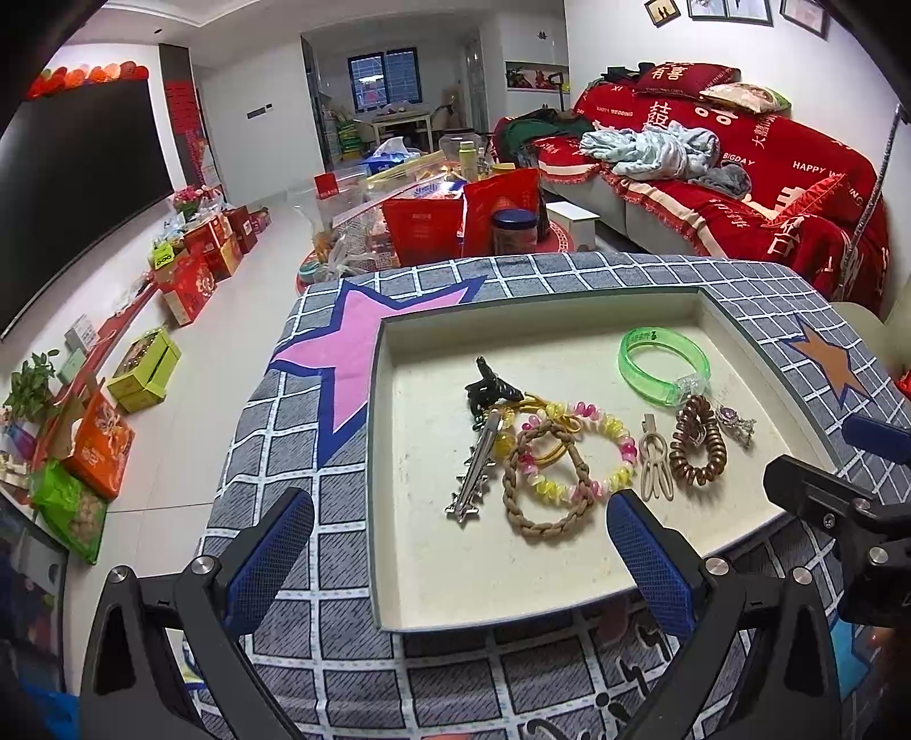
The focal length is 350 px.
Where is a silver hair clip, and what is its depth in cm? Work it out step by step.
Position in the image: (463, 507)
Opposite edges: (458, 521), (497, 409)
Size in pixels = sqrt((497 - 458)^2 + (521 - 409)^2) = 119 px
True size ≈ 6.5 cm
Depth = focal length * true size / size in pixels = 350 * 6.5 / 119 = 19.1 cm
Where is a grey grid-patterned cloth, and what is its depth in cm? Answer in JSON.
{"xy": [580, 669], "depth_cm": 11.6}
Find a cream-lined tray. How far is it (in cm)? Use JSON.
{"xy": [438, 574], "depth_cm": 15.7}
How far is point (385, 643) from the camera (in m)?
0.133
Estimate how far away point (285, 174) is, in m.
3.426
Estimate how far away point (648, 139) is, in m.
1.062
